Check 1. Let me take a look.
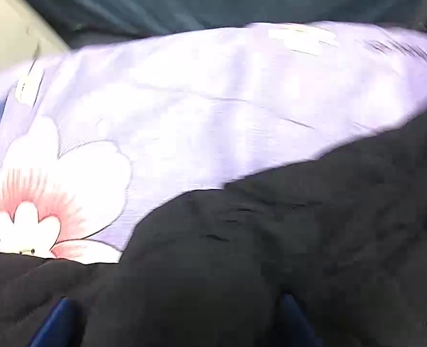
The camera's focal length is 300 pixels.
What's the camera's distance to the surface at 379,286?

Seen from the camera, the surface at 379,286 lies at a depth of 9.5 cm.

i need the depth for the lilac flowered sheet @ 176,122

The z-distance from the camera to the lilac flowered sheet @ 176,122 is 15.4 cm.

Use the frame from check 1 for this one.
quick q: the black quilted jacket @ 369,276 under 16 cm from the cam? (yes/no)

Yes.

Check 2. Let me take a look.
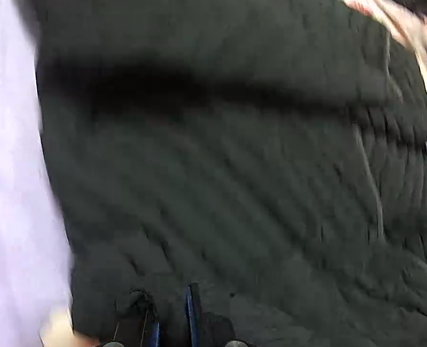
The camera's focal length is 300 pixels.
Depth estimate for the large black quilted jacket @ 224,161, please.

The estimated depth of the large black quilted jacket @ 224,161 from the camera is 18.2 cm.

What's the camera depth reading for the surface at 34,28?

From the lens, the surface at 34,28 is about 19.8 cm away.

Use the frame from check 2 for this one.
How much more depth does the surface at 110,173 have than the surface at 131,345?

The camera's distance to the surface at 110,173 is greater than its distance to the surface at 131,345 by 8.1 cm.

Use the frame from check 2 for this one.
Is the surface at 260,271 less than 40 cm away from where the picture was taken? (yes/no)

Yes.

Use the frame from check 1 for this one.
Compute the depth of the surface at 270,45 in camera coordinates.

From the look of it, the surface at 270,45 is 16.4 cm from the camera.

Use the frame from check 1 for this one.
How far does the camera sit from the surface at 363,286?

The picture puts the surface at 363,286 at a depth of 9.6 cm.

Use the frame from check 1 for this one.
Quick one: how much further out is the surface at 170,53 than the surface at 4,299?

Subtracting the depth of the surface at 4,299 from that of the surface at 170,53 gives 8.3 cm.

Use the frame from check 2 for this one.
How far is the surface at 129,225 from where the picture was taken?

Looking through the camera, the surface at 129,225 is about 15.2 cm away.

